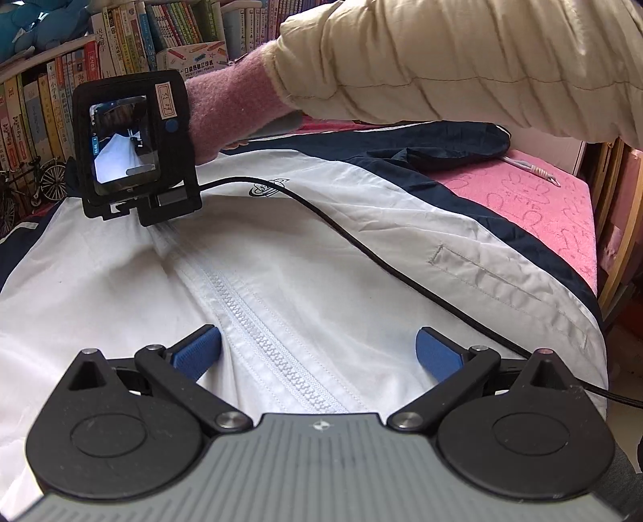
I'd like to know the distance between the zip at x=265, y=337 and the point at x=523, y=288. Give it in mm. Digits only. 168
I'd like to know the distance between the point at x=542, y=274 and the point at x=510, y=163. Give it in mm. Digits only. 351
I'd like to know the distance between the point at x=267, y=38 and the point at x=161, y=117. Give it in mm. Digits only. 466
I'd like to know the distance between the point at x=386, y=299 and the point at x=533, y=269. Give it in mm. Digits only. 125
